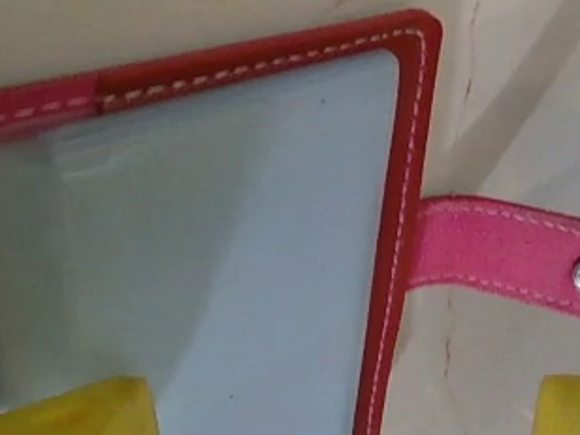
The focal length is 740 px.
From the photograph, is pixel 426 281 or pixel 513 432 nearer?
pixel 426 281

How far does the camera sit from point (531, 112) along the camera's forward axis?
0.160 metres

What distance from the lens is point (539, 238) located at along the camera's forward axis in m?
0.135

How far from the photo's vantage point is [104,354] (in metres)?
0.093

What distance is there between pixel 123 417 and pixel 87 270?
17mm

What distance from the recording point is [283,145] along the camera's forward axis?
0.099 metres

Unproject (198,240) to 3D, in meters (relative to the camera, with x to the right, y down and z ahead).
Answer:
(-0.011, 0.003, 0.095)

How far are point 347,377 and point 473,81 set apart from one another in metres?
0.061

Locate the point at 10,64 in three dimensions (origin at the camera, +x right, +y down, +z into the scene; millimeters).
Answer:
(-29, -16, 78)

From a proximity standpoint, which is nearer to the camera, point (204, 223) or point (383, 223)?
point (204, 223)

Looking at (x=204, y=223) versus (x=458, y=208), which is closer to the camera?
(x=204, y=223)

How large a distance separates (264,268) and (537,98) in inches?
3.35

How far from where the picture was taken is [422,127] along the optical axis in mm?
127

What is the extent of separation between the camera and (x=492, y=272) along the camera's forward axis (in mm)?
144

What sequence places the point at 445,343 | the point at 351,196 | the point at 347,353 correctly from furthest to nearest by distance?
1. the point at 445,343
2. the point at 347,353
3. the point at 351,196

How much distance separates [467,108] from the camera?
0.142 meters

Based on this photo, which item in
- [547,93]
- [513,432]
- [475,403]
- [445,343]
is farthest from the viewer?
[513,432]

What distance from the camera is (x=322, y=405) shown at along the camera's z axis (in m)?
0.140

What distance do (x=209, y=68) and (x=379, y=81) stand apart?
27mm

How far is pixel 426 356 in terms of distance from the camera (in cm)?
18.1

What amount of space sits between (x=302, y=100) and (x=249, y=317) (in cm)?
3.3

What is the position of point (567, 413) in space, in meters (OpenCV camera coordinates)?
(0.030, 0.021, 0.081)

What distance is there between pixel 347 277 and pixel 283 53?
0.138ft
